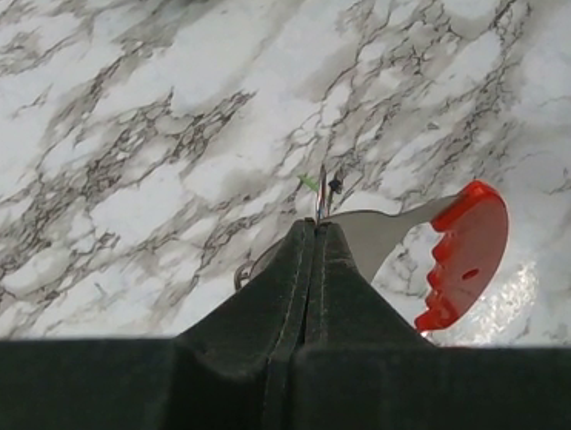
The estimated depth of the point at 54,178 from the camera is 39.2cm.
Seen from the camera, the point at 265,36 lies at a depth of 41.4cm.
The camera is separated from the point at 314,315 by 9.1cm.
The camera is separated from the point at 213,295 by 33.4cm.
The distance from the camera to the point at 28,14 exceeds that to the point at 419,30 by 8.0cm.
